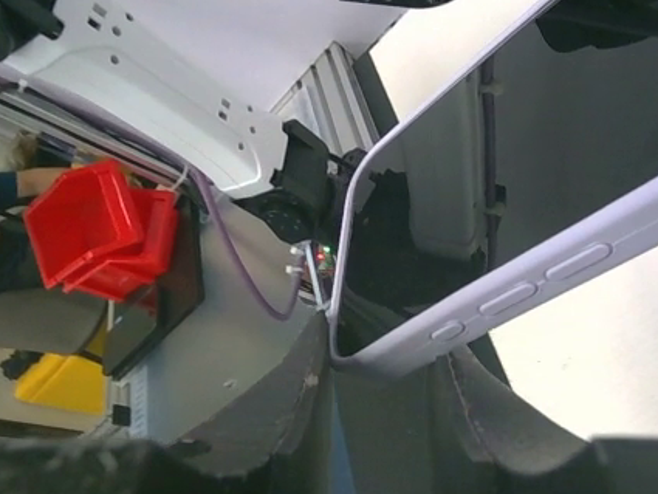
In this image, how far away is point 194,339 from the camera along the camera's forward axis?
31.30 inches

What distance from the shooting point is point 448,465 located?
0.300ft

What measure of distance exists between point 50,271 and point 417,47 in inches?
23.35

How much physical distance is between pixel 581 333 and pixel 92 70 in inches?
14.06

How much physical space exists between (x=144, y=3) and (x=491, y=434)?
0.756 m

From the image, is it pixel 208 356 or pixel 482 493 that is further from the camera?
pixel 208 356

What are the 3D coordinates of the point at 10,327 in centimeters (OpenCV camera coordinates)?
(-103.3, 26.4, 205.8)

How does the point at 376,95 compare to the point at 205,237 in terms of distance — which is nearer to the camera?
the point at 376,95

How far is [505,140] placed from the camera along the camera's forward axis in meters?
0.127

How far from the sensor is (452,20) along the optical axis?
633 millimetres

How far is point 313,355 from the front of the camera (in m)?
0.116

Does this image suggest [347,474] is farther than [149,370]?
No

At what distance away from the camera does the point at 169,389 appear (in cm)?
79.8

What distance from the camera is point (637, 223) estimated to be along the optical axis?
0.095 m

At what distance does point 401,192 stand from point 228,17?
0.678 m

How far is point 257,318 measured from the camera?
70.4 cm

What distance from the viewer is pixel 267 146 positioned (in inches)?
19.13

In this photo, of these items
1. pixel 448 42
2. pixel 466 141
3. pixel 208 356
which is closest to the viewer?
pixel 466 141

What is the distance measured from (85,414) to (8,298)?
96.7 centimetres

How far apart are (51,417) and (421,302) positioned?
298.0 centimetres

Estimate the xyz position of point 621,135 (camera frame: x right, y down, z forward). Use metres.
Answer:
(0.052, -0.020, 0.104)

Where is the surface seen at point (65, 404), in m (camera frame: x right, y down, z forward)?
(-1.126, 0.681, 2.689)

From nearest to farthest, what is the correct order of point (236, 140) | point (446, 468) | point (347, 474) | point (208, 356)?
point (446, 468) < point (236, 140) < point (347, 474) < point (208, 356)
